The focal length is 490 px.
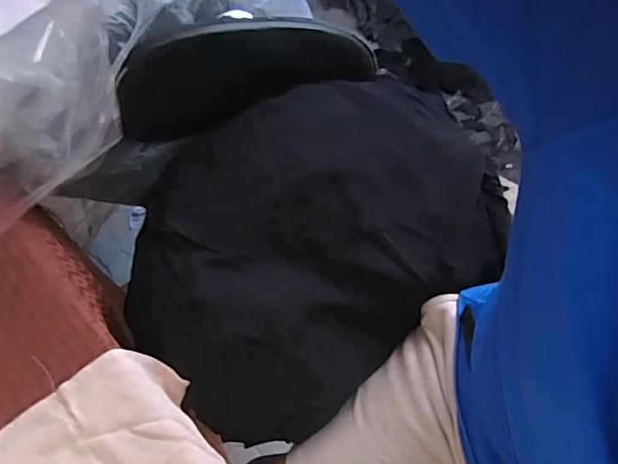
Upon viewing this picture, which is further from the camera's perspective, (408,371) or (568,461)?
(408,371)

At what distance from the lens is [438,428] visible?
0.515 m

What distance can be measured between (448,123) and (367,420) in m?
0.352

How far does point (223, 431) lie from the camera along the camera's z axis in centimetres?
58.4

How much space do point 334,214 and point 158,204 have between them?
210 mm

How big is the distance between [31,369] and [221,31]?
1.324 ft

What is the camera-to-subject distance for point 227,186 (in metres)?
0.555

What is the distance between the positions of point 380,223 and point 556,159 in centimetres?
31.6

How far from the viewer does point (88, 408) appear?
1.516 feet

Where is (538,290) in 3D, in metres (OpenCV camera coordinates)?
(0.127, 0.033, 0.270)

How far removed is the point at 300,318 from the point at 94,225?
0.856 meters

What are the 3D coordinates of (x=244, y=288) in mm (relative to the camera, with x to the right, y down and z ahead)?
(-69, 62, 527)

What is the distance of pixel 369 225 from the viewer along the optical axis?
53.1 cm

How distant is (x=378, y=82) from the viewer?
60.6 cm

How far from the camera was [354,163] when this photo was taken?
53.4cm

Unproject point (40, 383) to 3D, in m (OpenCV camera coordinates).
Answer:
(-0.261, 0.148, 0.475)

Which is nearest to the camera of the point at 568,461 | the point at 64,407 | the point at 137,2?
the point at 568,461

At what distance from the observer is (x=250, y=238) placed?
53.6cm

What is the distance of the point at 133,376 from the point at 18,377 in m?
0.112

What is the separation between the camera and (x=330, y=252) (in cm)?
53.0

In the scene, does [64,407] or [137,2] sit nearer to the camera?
[64,407]

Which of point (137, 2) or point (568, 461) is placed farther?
point (137, 2)

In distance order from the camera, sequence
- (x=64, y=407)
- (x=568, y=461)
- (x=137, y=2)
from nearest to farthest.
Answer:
(x=568, y=461) → (x=64, y=407) → (x=137, y=2)
